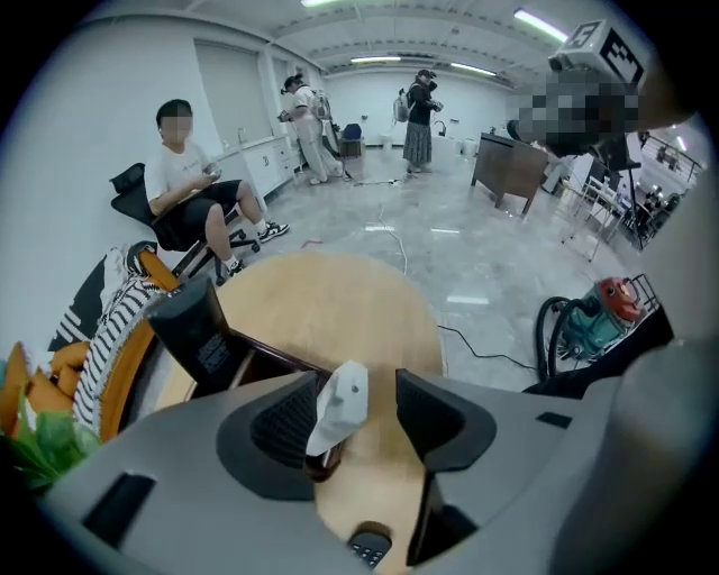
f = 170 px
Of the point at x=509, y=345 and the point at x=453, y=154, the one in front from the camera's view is the point at x=509, y=345.
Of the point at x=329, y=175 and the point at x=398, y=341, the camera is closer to the point at x=398, y=341.
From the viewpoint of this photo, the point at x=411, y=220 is 132 centimeters away.
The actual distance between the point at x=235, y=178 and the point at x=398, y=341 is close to 231 centimeters.
